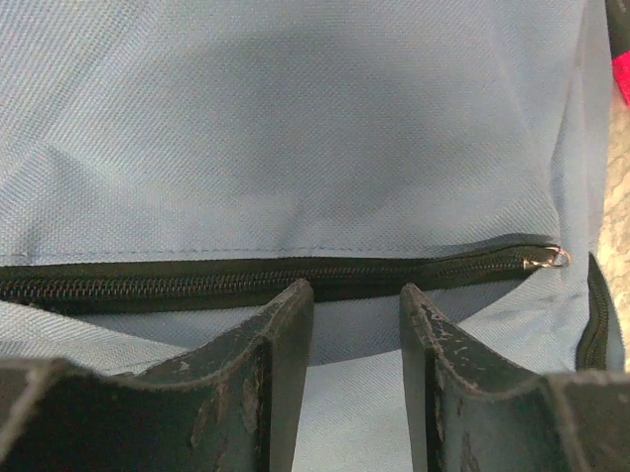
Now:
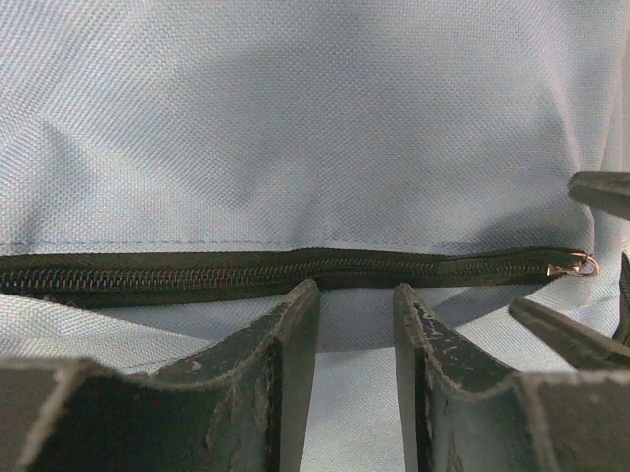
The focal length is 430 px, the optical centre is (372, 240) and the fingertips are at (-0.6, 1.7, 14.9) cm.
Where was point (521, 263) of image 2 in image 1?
[498, 261]
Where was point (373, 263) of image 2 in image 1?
[359, 270]
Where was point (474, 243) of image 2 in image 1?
[455, 245]
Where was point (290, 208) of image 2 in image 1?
[276, 217]
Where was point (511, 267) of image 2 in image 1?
[489, 265]
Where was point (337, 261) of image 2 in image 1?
[323, 269]
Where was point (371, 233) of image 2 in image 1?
[356, 241]
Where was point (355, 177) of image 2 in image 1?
[338, 185]
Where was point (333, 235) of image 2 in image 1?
[319, 244]
